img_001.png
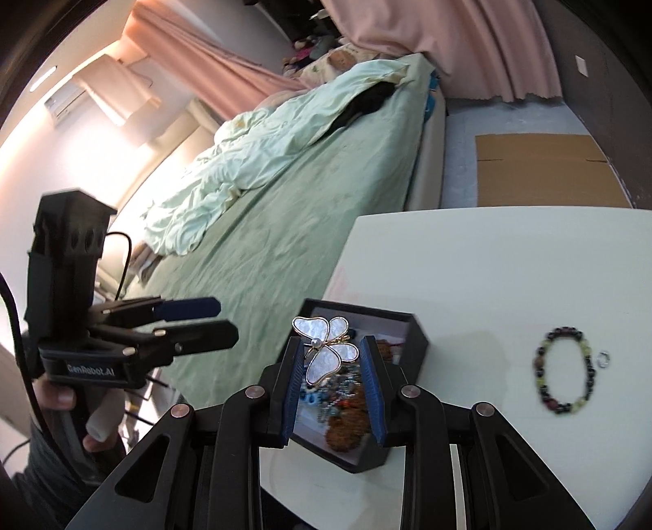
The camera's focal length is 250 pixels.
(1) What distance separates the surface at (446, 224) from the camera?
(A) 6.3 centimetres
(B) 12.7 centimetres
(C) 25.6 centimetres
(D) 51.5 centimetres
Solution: (C)
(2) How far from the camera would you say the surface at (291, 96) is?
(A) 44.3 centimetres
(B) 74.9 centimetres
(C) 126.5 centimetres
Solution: (C)
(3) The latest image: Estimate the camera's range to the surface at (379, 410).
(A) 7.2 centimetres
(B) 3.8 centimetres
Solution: (A)
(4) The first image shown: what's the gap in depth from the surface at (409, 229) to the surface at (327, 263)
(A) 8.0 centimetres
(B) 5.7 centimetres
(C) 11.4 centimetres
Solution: (B)
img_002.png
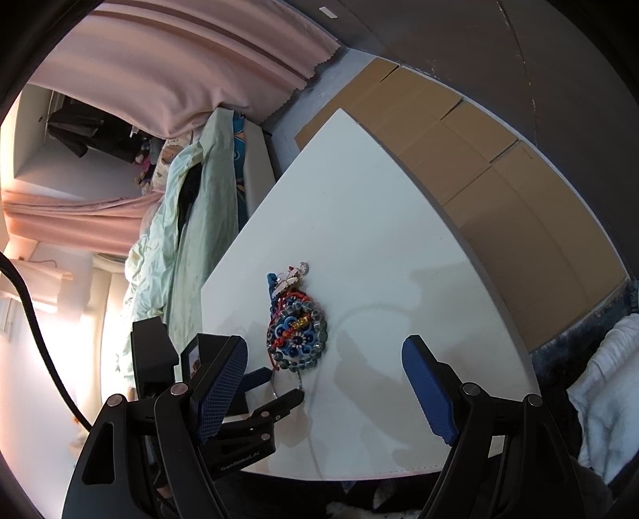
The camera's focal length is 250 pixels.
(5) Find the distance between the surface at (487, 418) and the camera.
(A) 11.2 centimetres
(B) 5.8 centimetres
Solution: (B)
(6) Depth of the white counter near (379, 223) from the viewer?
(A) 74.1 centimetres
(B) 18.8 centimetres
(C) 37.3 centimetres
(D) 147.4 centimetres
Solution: (B)
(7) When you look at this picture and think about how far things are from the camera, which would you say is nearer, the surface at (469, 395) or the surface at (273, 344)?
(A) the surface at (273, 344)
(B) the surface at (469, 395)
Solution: (B)
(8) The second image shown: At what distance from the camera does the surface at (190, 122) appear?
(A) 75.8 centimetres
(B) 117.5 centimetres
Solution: (B)
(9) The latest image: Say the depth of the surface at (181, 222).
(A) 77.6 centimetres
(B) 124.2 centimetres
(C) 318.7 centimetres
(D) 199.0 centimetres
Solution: (A)
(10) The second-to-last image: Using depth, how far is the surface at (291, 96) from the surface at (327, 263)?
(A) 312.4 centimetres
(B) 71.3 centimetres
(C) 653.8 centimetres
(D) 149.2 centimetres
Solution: (D)
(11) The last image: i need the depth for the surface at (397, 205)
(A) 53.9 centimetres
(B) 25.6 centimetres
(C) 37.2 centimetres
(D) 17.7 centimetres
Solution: (D)
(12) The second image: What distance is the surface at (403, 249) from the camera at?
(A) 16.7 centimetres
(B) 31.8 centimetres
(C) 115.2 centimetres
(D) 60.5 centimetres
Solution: (A)
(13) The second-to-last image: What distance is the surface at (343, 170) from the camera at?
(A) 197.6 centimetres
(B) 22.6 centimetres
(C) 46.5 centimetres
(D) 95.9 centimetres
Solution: (C)
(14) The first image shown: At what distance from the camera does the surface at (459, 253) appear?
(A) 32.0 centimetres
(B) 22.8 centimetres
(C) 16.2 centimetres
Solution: (B)
